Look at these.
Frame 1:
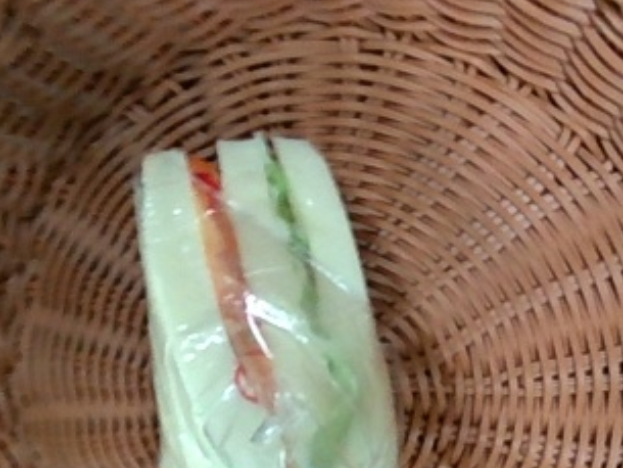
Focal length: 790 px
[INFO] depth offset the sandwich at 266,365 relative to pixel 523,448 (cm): -7.4
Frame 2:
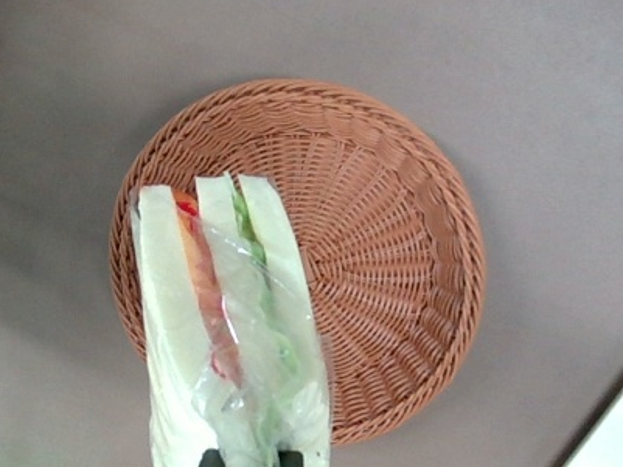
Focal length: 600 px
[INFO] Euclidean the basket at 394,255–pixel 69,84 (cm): 30.6
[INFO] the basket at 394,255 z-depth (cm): 48.4
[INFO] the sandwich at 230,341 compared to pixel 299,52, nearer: sandwich at 230,341
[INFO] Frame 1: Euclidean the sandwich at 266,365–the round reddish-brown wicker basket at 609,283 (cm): 11.7
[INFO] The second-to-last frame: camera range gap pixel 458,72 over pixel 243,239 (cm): 5.6
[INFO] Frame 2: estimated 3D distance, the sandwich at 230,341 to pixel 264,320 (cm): 1.2
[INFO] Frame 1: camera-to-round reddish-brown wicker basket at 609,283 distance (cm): 22.3
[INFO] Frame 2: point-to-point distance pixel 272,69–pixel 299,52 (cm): 2.4
